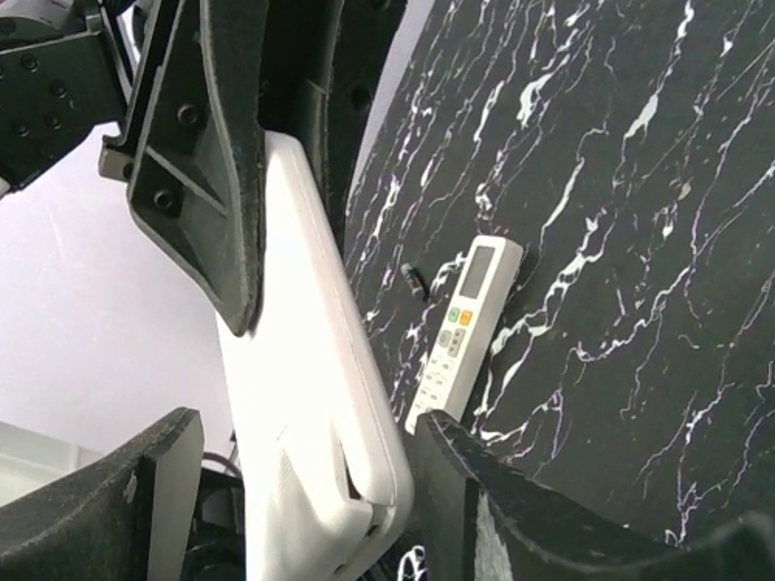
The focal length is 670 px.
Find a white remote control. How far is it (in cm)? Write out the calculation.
Position in the image: (459, 350)
Edges: (440, 329), (488, 347)
Size in pixels = sqrt((488 - 440)^2 + (347 - 329)^2) = 51 px
Actual size: about 3.6 cm
Depth = focal length * actual size / size in pixels = 670 * 3.6 / 51 = 47.3 cm
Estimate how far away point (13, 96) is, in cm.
27.0
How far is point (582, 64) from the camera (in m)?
0.47
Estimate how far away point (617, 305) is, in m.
0.37
